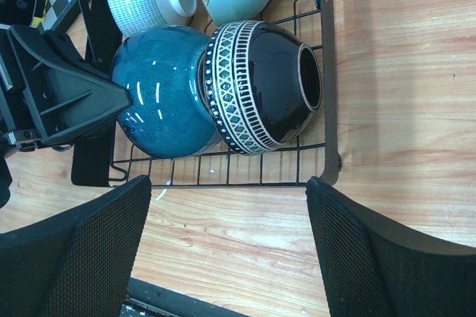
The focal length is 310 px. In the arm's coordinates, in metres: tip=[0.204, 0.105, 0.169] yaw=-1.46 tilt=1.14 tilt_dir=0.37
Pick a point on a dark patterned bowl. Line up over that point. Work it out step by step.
Dark patterned bowl: pixel (261, 72)
Where the gripper would land: (318, 194)
Gap right in the image: about -0.005 m
Gap up in the image: about 0.078 m
Image right, in the arm's axes = (cos(yaw), sin(yaw)) = (cos(-1.46), sin(-1.46)) = (0.111, -0.994)
Image up, in the arm's axes = (-sin(yaw), cos(yaw)) = (0.994, 0.111)
Move = gap right * image right + gap up * image up = -0.005 * (0.111, -0.994) + 0.078 * (0.994, 0.111) = (0.077, 0.014) m
Goal = tip + move = (0.204, 0.105) + (0.077, 0.014) = (0.281, 0.119) m
Length of the move = sqrt(0.077^2 + 0.014^2) = 0.078 m
Already lined up (within 0.02 m)? 0.078 >= 0.02, so no
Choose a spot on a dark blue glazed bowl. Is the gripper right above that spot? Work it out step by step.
Dark blue glazed bowl: pixel (164, 121)
Where the gripper would land: (318, 194)
Gap right in the image: about -0.082 m
Gap up in the image: about 0.051 m
Image right, in the arm's axes = (cos(yaw), sin(yaw)) = (cos(-1.46), sin(-1.46)) = (0.111, -0.994)
Image up, in the arm's axes = (-sin(yaw), cos(yaw)) = (0.994, 0.111)
Move = gap right * image right + gap up * image up = -0.082 * (0.111, -0.994) + 0.051 * (0.994, 0.111) = (0.042, 0.087) m
Goal = tip + move = (0.204, 0.105) + (0.042, 0.087) = (0.246, 0.192) m
Length of the move = sqrt(0.042^2 + 0.087^2) = 0.097 m
Lined up (within 0.02 m)? 0.097 >= 0.02, so no
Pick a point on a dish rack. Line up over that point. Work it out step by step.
Dish rack: pixel (220, 168)
Where the gripper would land: (318, 194)
Gap right in the image: about -0.106 m
Gap up in the image: about 0.029 m
Image right, in the arm's axes = (cos(yaw), sin(yaw)) = (cos(-1.46), sin(-1.46)) = (0.111, -0.994)
Image up, in the arm's axes = (-sin(yaw), cos(yaw)) = (0.994, 0.111)
Move = gap right * image right + gap up * image up = -0.106 * (0.111, -0.994) + 0.029 * (0.994, 0.111) = (0.017, 0.109) m
Goal = tip + move = (0.204, 0.105) + (0.017, 0.109) = (0.221, 0.214) m
Length of the move = sqrt(0.017^2 + 0.109^2) = 0.110 m
Already lined up (within 0.02 m)? 0.110 >= 0.02, so no
